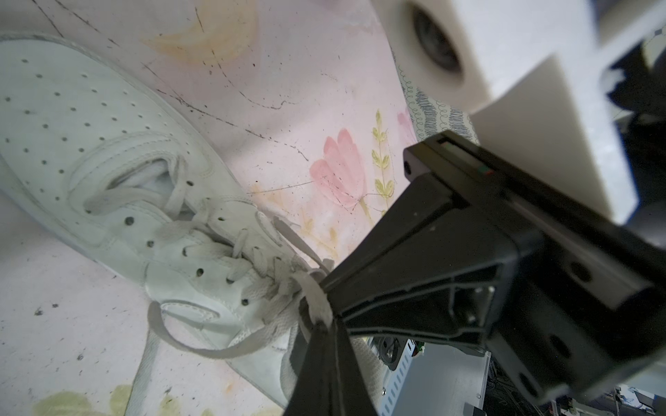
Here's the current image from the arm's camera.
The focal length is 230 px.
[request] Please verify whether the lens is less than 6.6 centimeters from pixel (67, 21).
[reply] No
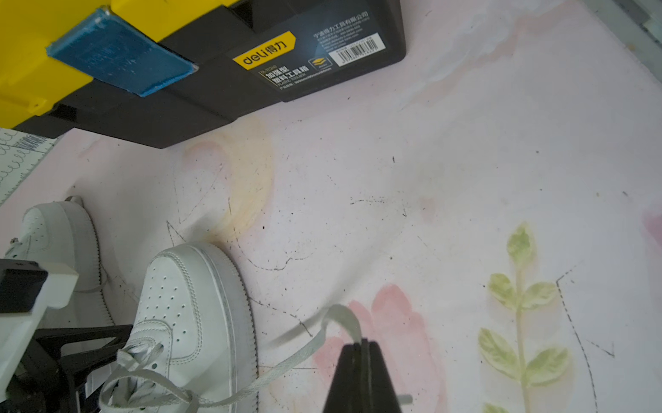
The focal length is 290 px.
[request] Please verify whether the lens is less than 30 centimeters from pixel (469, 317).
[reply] Yes
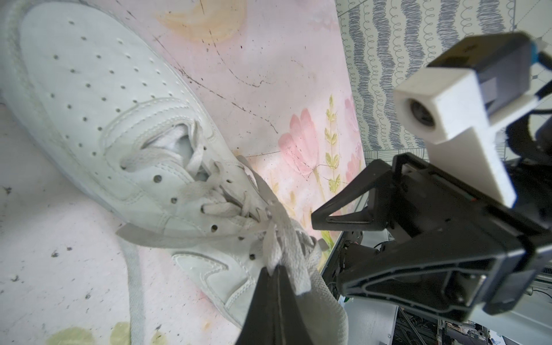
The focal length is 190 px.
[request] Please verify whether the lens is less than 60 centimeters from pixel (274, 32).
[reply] Yes
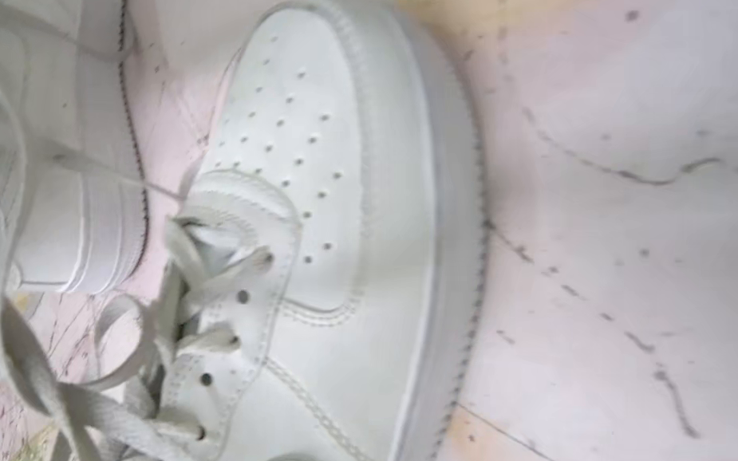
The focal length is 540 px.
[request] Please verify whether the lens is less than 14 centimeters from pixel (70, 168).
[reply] No
